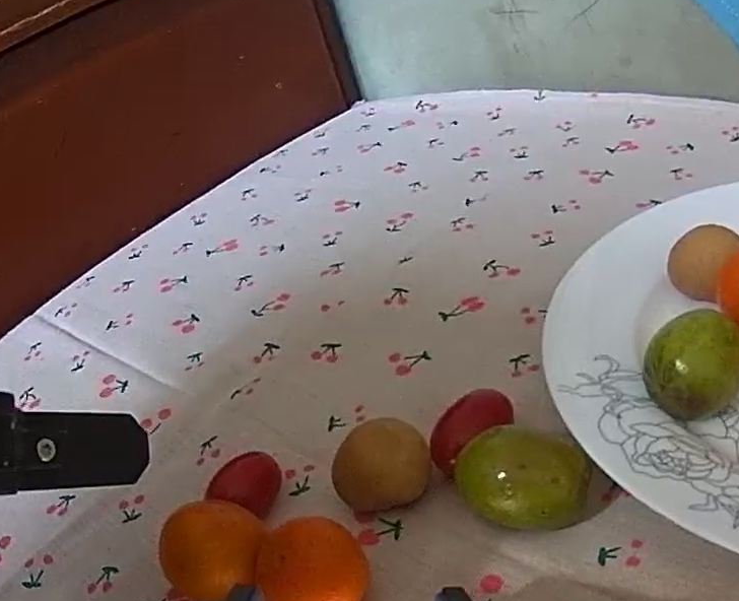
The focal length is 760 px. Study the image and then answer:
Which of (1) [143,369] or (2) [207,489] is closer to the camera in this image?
(2) [207,489]

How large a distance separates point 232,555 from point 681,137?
0.311m

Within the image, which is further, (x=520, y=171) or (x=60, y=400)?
(x=520, y=171)

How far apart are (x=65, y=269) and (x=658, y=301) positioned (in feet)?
1.065

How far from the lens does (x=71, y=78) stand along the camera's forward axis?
15.76 inches

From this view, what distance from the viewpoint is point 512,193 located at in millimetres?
360

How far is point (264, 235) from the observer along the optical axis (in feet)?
1.280

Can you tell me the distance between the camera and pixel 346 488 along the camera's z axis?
209mm

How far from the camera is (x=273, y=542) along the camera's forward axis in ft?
0.612

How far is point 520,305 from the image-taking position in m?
0.284

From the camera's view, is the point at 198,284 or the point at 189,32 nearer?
the point at 198,284

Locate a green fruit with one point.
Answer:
[522,478]

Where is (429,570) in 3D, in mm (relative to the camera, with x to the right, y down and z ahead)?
(16, 71, 191)

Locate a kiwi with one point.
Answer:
[380, 463]

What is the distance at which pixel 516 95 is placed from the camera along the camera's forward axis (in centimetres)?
45.4

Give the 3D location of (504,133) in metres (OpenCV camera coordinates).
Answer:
(0.078, -0.099, 0.430)

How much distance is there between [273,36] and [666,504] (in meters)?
0.420

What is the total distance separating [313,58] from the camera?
52.2 cm

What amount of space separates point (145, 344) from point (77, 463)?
16.8cm
